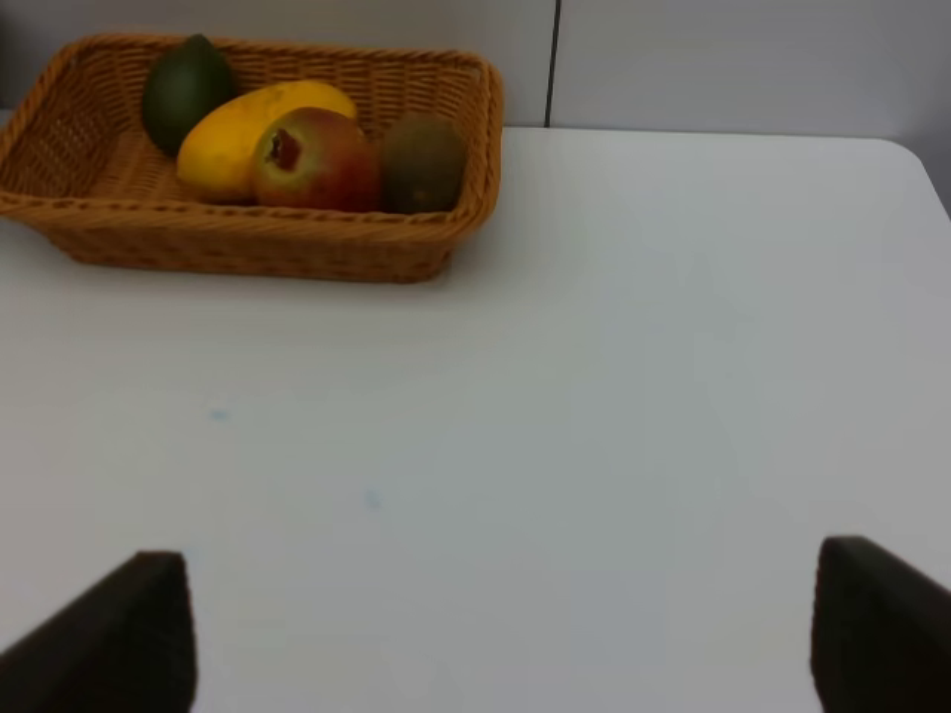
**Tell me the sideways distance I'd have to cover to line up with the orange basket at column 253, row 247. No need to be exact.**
Left 13 centimeters

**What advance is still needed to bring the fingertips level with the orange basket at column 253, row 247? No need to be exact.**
Approximately 41 centimeters

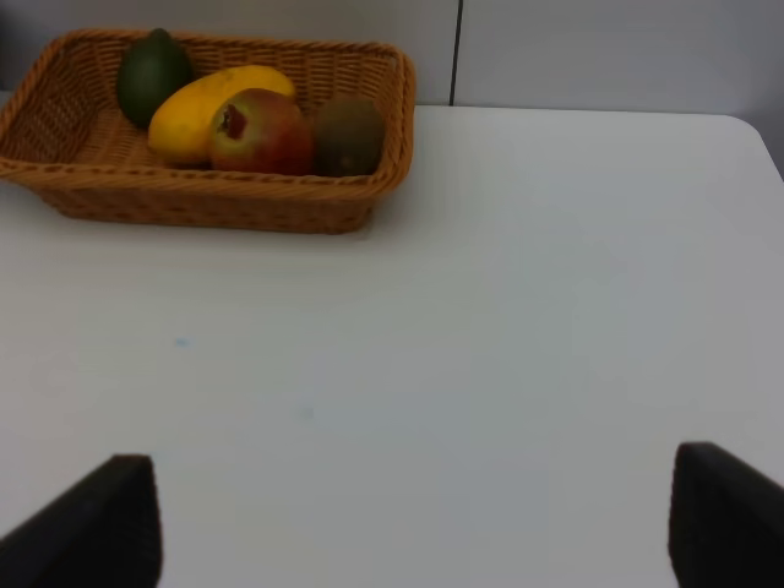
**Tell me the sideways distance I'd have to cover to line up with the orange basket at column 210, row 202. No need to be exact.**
Left 13 centimeters

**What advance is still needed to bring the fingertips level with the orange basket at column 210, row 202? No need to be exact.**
Approximately 41 centimeters

